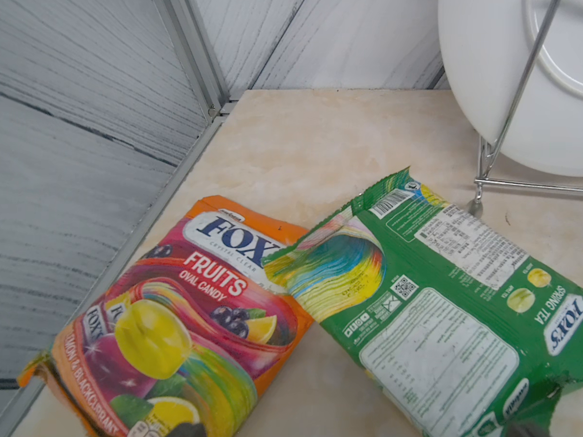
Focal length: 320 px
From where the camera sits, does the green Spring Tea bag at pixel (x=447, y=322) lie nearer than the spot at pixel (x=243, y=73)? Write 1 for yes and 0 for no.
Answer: 1
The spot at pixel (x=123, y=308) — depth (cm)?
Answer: 19.8 centimetres.
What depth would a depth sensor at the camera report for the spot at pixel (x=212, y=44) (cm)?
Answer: 41.9 centimetres.
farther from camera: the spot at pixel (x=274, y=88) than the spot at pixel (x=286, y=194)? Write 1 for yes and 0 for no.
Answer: 1
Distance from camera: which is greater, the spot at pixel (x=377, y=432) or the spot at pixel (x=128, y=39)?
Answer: The spot at pixel (x=128, y=39).
